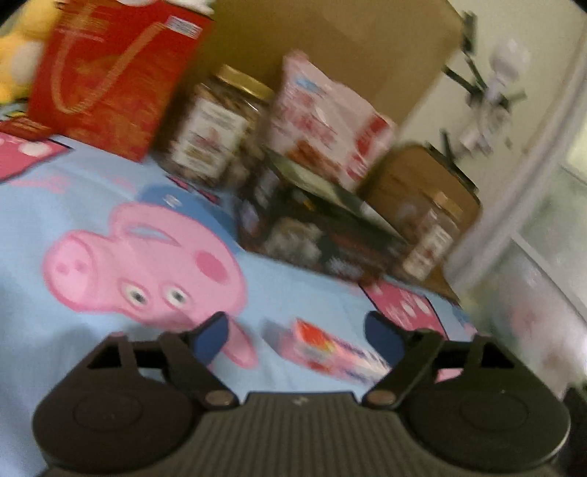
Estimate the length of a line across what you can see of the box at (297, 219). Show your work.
True size ~ 21.4 cm
Edge pixels: (242, 190), (391, 269)
Size in pixels = sqrt((391 - 242)**2 + (269 - 190)**2) = 169 px
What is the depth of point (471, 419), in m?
0.045
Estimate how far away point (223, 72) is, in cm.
26.3
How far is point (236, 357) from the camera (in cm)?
16.4
